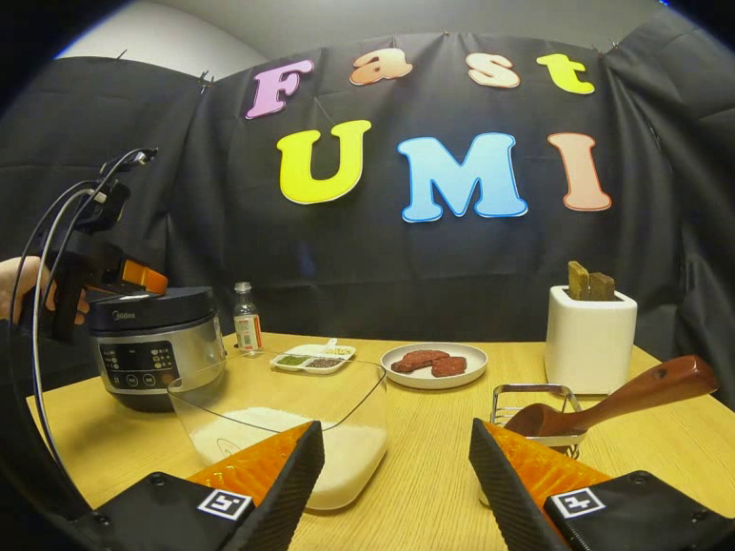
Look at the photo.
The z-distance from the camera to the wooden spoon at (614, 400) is 133 millimeters.
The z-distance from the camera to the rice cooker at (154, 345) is 368 millimeters.
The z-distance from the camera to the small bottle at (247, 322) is 661 millimeters.
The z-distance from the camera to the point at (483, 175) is 770 millimeters.
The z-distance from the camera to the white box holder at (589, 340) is 325 millimeters.
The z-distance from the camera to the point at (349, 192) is 856 millimeters.
